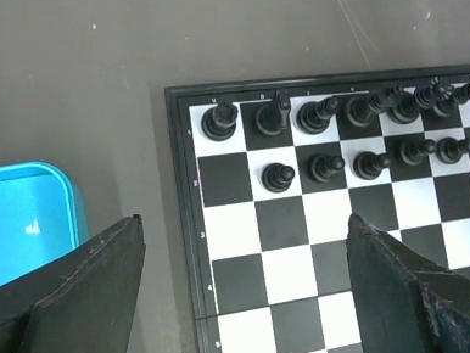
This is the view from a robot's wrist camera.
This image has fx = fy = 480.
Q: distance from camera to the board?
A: 32 centimetres.
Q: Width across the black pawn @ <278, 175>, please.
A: 2 centimetres.
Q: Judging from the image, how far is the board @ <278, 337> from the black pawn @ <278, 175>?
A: 11 centimetres.
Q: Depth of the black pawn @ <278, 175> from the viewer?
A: 33 centimetres.
